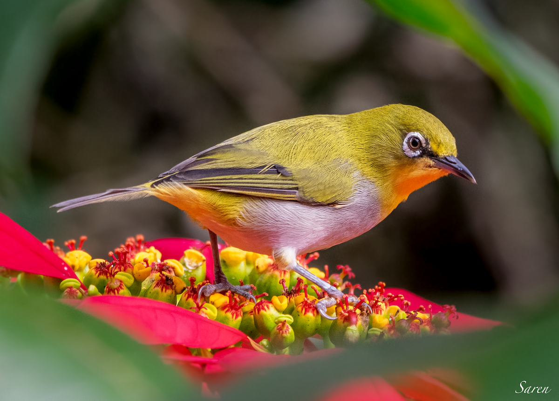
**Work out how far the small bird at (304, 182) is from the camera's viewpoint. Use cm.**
22.1

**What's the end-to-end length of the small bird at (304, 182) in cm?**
11.2

